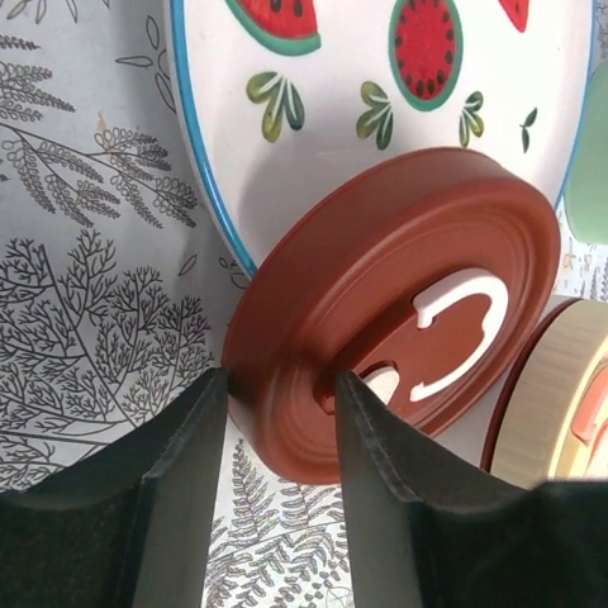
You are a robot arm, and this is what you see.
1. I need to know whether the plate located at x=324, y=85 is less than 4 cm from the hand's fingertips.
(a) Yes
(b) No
b
